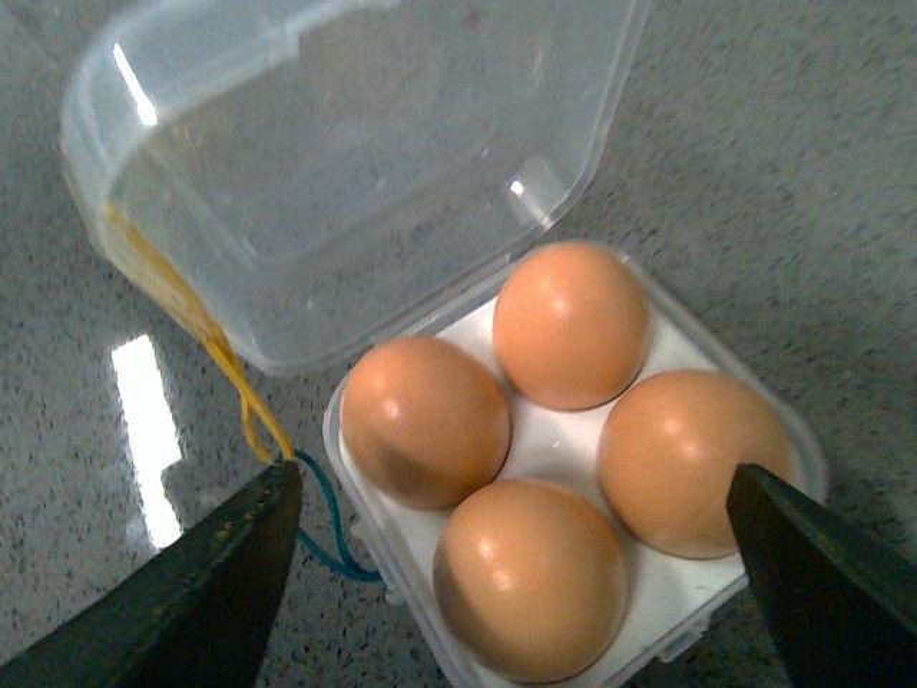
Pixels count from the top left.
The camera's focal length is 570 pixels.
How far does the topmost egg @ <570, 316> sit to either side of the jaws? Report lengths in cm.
1.8cm to the right
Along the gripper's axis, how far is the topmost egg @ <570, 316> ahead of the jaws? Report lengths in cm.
4.5cm
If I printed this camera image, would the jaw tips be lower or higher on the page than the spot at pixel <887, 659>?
higher
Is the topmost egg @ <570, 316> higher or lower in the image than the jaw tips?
higher
